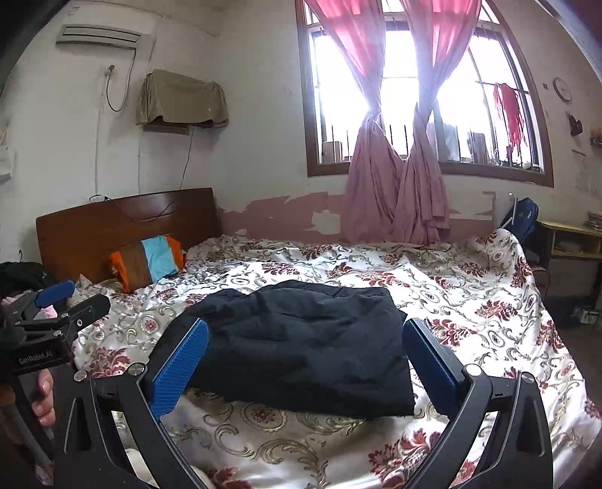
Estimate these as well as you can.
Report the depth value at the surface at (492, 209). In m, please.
I'd estimate 1.104m.
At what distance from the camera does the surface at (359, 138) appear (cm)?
Maybe 131.5cm.
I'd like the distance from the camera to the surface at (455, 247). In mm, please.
It's about 1178mm away.
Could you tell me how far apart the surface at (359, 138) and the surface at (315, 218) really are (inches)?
They're about 25.3in apart.
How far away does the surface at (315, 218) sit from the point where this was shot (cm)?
164.3cm or so.
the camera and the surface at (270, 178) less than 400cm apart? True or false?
true
